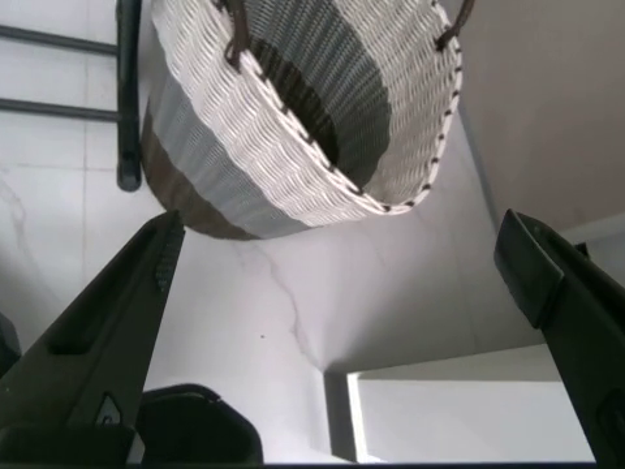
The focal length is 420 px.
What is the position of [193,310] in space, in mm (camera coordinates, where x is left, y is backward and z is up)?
(209, -736, -133)

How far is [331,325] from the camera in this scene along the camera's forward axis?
0.84m

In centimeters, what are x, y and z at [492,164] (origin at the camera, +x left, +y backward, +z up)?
(-48.2, -112.6, 18.7)

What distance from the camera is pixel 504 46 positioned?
1.08 meters

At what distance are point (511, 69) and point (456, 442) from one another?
3.065 ft

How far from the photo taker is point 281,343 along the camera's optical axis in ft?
2.60

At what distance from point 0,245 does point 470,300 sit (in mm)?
961

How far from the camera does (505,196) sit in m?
1.10

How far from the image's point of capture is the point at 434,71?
1.792 ft

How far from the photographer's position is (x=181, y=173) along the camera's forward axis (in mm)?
624

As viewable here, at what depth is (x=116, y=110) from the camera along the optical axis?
2.543 ft

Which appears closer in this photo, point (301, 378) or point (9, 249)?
point (9, 249)

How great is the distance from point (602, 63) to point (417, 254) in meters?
0.57

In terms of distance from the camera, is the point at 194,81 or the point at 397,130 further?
the point at 397,130

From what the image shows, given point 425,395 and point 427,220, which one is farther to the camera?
point 427,220

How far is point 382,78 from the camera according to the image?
2.131ft

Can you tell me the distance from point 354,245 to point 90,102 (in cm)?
58.4

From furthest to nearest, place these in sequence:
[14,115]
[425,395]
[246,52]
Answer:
[14,115] > [425,395] > [246,52]

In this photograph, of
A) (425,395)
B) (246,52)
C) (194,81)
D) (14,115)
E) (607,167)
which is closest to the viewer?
(246,52)

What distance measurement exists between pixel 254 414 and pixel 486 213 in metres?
0.78

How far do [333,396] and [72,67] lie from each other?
0.78 m

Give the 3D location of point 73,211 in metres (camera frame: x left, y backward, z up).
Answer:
(0.401, -0.699, 0.039)

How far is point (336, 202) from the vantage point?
435 millimetres
